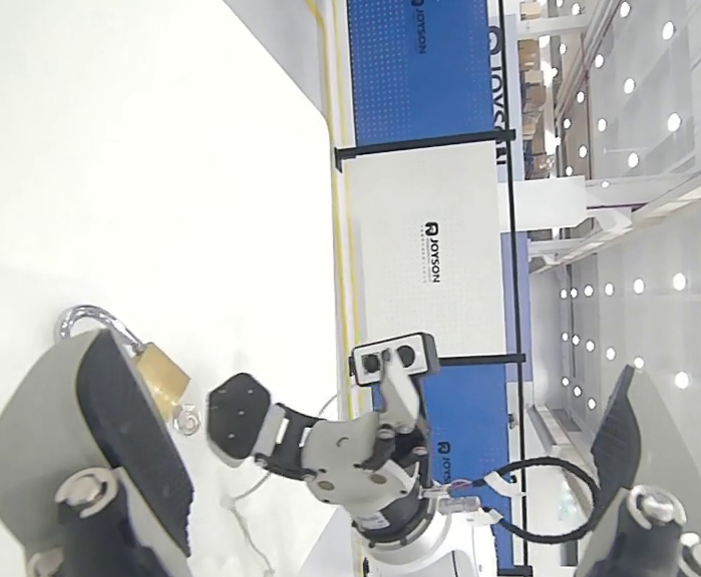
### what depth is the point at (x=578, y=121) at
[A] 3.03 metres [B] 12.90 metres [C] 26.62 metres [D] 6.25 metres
D

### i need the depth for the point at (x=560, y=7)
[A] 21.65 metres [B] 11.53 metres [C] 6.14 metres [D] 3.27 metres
C

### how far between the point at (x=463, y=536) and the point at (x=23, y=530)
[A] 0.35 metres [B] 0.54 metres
A

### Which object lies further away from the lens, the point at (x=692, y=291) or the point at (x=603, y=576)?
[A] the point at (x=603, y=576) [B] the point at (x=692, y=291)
B

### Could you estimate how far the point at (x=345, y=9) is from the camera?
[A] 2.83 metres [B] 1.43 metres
A

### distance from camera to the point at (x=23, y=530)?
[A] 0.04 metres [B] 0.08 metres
B

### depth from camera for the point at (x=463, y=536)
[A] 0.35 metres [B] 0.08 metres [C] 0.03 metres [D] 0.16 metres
A

